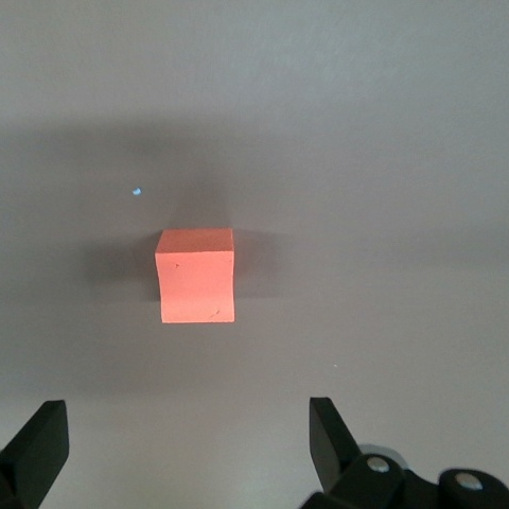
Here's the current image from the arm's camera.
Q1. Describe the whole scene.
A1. A coral-orange block sits on a plain grey surface, with soft shadows around it and a tiny blue speck above and to its left. Two black gripper fingers reach in from the bottom corners of the picture.

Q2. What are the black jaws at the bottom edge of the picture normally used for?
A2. Grasping and holding objects.

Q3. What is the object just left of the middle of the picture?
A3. It is a coral-orange block.

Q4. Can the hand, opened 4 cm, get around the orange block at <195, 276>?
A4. no

